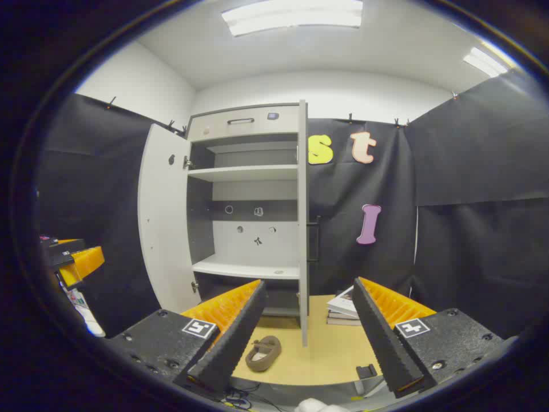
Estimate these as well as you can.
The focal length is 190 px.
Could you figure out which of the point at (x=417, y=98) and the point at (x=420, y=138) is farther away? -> the point at (x=417, y=98)
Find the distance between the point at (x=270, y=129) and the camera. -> 674 millimeters
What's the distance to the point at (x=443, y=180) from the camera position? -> 702 millimeters
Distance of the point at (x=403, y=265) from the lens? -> 992 millimeters
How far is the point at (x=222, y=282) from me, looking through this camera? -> 928 millimeters
